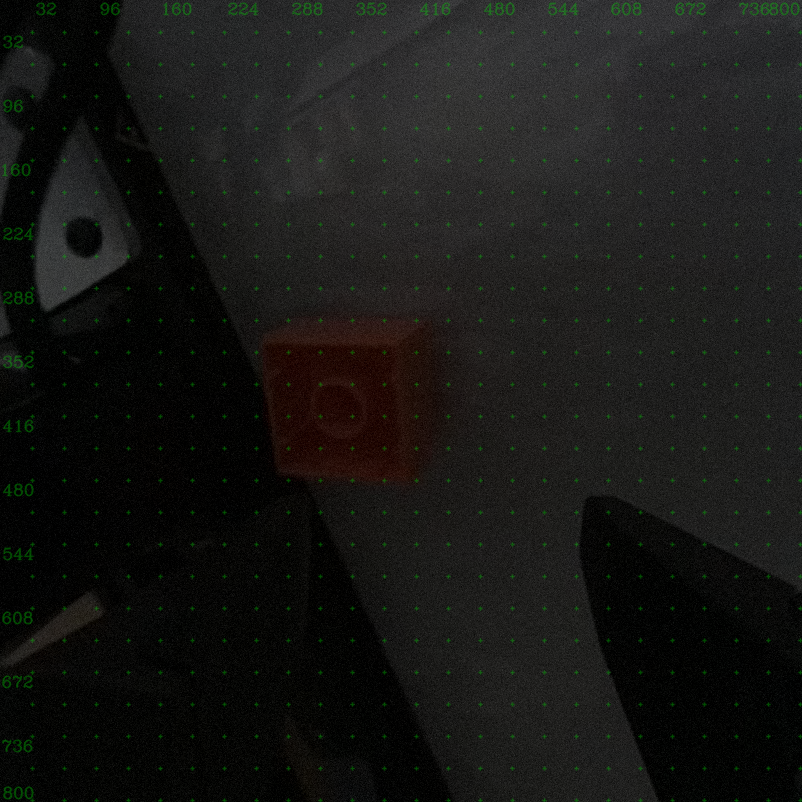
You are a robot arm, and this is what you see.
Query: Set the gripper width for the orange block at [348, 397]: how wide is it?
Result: ~3.9 cm
